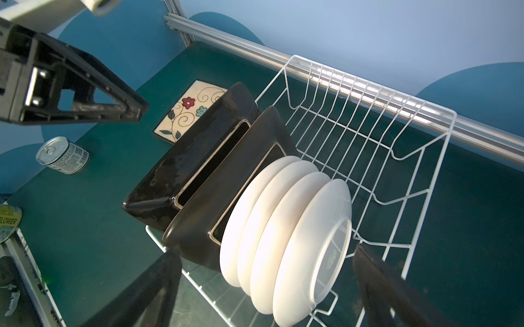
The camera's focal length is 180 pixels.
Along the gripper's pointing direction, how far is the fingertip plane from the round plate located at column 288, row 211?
Estimated 9.5 cm.

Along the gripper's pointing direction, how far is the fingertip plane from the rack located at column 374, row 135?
Estimated 33.5 cm.

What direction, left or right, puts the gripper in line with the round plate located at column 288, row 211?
Right, I think.

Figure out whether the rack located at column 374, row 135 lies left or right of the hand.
Easy: right.

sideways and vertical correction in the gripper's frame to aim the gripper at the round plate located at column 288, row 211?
The gripper should go 3.1 cm right and 6.7 cm down.

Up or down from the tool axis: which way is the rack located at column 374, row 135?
In the gripper's own frame, pointing straight at the rack located at column 374, row 135 requires the gripper to move down.

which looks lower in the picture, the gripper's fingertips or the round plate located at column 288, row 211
In the picture, the gripper's fingertips appear lower than the round plate located at column 288, row 211.

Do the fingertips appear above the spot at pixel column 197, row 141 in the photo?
No.

